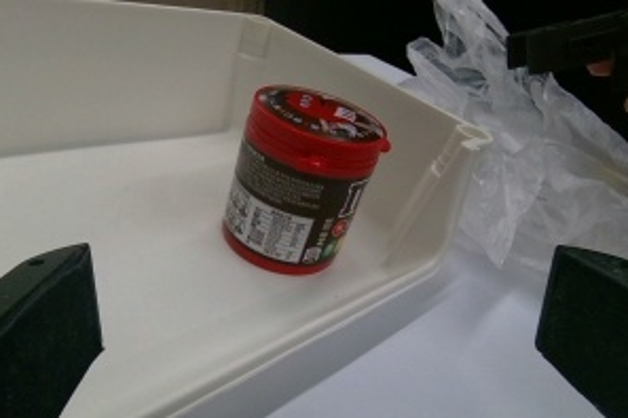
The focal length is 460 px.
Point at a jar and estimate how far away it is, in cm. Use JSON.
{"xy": [303, 180], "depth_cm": 20.2}
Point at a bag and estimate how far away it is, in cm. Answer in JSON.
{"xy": [540, 180], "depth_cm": 23.9}
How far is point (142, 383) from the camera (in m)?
0.17
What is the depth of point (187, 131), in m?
0.32
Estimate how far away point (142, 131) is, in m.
0.30
